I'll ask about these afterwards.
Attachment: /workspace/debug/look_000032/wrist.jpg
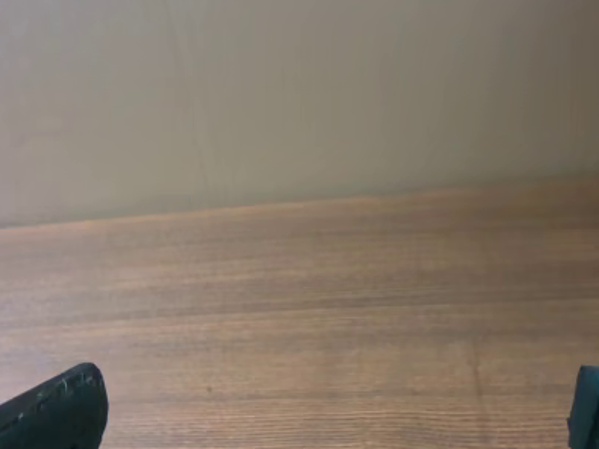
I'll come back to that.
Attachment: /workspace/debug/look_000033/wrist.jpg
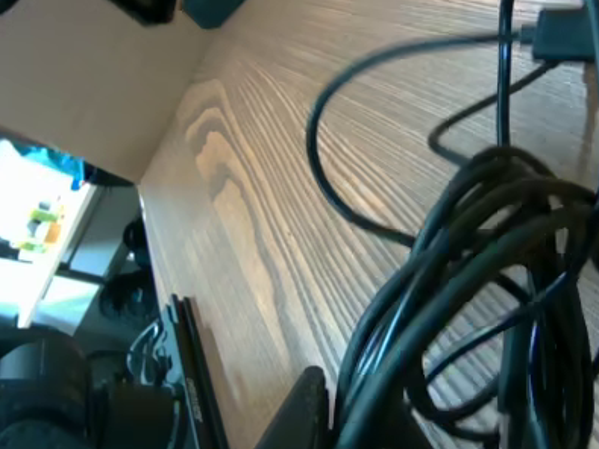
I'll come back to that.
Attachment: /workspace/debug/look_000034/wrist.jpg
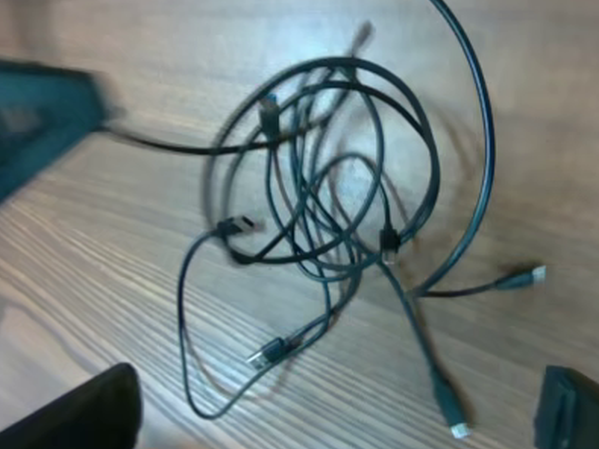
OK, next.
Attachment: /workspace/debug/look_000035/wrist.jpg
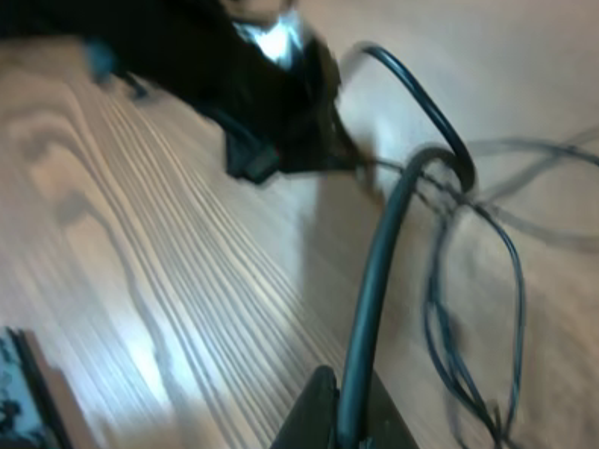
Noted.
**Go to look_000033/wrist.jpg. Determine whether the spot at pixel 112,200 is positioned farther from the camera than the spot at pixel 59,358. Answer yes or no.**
yes

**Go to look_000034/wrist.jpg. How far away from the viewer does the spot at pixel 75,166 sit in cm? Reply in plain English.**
Close to 51.9 centimeters.

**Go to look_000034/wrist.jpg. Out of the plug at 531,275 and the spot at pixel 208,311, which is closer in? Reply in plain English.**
I'd say the plug at 531,275.

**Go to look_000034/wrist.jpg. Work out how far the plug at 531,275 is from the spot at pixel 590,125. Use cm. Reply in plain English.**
My estimate is 8.9 centimeters.

